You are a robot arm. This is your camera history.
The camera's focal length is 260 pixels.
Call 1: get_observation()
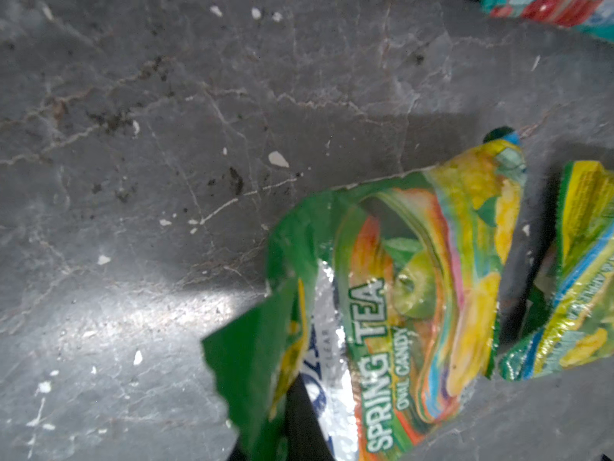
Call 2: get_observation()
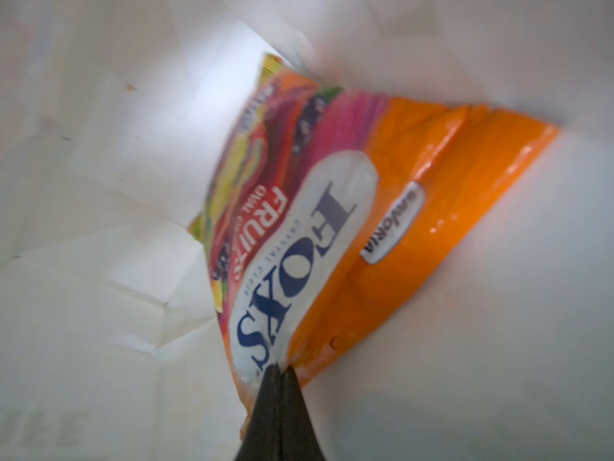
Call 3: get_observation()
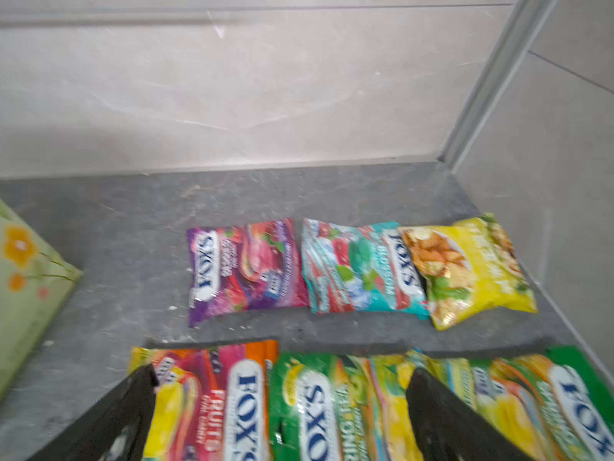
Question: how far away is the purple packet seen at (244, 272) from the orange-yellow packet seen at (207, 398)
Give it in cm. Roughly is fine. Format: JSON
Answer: {"estimate_cm": 13}

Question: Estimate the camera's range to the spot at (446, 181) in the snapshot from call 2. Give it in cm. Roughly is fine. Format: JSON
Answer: {"estimate_cm": 7}

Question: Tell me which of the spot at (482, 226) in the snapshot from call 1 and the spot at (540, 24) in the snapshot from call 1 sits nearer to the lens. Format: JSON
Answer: {"estimate": "spot at (482, 226) in the snapshot from call 1"}

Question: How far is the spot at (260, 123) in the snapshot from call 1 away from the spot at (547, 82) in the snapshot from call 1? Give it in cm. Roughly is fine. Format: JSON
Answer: {"estimate_cm": 15}

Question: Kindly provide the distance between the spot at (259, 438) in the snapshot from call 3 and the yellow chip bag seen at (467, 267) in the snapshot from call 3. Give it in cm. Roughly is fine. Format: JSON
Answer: {"estimate_cm": 29}

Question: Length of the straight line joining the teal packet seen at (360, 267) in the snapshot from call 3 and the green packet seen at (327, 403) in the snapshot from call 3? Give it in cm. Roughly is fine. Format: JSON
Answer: {"estimate_cm": 15}

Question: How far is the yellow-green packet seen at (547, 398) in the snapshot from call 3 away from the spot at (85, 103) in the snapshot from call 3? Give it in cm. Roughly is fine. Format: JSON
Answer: {"estimate_cm": 70}

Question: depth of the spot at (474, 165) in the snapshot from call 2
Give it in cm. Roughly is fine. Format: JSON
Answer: {"estimate_cm": 6}

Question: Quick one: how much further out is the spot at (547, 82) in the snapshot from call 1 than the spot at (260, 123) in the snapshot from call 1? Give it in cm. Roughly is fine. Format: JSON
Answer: {"estimate_cm": 4}

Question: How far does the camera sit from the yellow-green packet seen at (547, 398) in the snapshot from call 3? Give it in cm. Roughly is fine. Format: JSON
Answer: {"estimate_cm": 27}

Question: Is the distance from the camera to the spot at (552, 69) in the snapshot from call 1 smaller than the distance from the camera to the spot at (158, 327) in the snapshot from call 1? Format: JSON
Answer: {"estimate": false}

